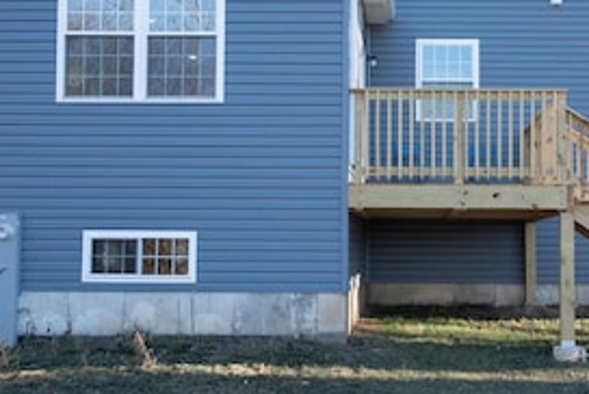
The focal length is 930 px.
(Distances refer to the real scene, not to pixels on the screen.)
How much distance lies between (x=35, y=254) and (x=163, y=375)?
2310mm

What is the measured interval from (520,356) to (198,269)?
11.2 ft

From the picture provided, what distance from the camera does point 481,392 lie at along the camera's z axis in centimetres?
773

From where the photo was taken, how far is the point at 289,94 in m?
9.69

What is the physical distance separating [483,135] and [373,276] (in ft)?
8.09

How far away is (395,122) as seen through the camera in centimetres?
1212

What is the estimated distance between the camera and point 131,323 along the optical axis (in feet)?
32.2

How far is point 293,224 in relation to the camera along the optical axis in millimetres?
9629

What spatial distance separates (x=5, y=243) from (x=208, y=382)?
2877 millimetres

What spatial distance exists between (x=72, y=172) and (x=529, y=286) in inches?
238

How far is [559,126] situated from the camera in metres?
9.06

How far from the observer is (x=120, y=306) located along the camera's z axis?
9.84 metres

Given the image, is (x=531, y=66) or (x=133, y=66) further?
(x=531, y=66)

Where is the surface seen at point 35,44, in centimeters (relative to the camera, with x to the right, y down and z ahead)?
(-262, -158, 1007)

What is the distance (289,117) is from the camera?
9680 mm

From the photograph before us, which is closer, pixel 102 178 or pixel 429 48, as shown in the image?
pixel 102 178

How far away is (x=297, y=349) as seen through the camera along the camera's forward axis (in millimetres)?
9162

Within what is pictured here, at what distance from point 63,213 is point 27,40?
183 cm

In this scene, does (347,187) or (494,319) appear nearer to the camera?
(347,187)

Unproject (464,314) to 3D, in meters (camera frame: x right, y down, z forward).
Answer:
(2.18, 1.52, 11.74)

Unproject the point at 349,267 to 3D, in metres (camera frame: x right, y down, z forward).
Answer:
(0.60, 0.76, 10.01)
